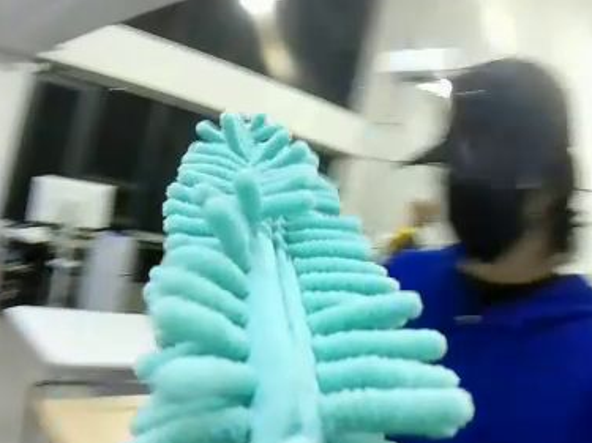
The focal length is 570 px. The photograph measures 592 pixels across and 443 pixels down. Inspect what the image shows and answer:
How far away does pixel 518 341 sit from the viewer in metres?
0.65

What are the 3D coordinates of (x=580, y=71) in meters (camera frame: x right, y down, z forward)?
(3.031, -1.615, 5.419)

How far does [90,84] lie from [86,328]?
5223mm

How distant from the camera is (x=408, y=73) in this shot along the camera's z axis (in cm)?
675.0

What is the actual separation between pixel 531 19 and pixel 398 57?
5.816 ft

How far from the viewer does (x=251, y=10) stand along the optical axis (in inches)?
290.88

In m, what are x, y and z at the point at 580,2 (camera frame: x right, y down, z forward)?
(3.042, -2.356, 5.253)

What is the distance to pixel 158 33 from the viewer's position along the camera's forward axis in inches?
268.16

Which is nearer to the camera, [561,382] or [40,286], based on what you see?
[561,382]

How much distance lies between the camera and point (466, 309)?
72.1cm

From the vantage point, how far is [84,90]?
6.50 meters

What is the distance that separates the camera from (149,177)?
23.817ft

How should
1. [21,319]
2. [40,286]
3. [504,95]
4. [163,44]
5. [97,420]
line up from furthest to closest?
1. [163,44]
2. [40,286]
3. [21,319]
4. [504,95]
5. [97,420]

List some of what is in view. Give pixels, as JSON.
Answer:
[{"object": "teal microfibre duster", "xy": [273, 349]}]

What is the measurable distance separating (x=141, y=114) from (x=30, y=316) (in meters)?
5.41

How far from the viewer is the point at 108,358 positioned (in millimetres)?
1788

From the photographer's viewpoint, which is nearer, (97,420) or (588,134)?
(97,420)

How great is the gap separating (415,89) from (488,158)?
6.61m
